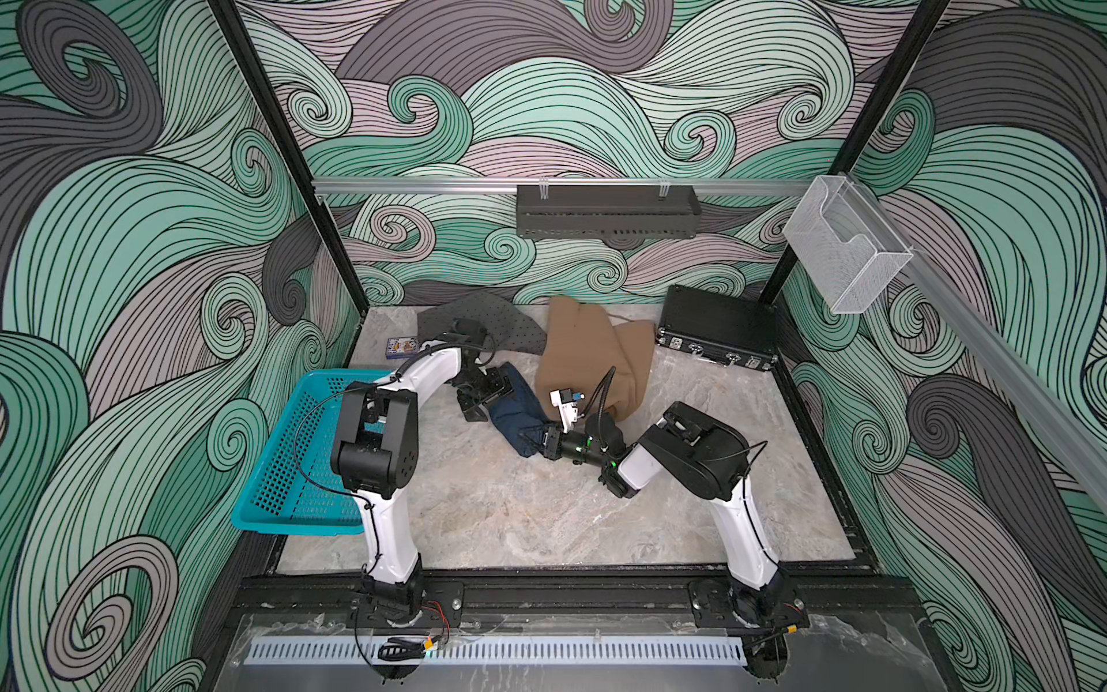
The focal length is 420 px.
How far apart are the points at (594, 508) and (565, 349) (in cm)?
40.1
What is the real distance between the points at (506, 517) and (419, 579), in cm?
22.4
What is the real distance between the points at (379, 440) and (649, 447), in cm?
37.2
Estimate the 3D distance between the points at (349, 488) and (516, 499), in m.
0.412
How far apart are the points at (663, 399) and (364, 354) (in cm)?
79.1
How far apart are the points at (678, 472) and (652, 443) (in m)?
0.051
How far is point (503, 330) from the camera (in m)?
1.125
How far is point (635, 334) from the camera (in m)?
1.148
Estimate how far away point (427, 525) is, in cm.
84.4
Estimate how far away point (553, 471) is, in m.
0.914
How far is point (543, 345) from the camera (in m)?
1.106
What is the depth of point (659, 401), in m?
1.040
